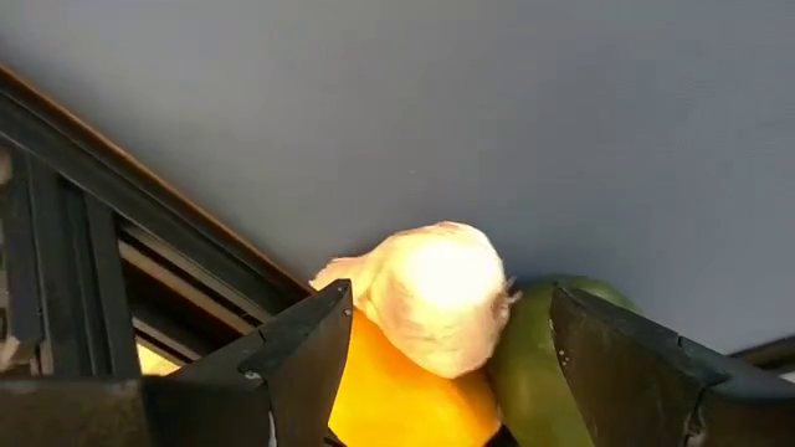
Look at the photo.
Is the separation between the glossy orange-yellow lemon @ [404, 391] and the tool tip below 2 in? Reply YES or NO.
YES
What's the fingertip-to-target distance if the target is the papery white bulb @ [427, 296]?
5 mm
